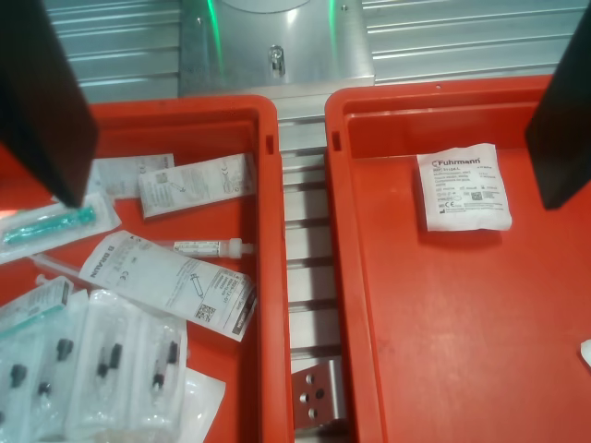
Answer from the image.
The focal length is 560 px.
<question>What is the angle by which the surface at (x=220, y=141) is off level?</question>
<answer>87 deg.</answer>
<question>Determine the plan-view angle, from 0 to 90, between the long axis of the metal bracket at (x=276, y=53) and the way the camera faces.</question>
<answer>2 deg.</answer>
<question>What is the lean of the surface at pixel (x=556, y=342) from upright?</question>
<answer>90 deg.</answer>
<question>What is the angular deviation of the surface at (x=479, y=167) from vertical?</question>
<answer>86 deg.</answer>
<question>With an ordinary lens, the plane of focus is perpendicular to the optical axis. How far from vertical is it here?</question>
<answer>61 deg.</answer>
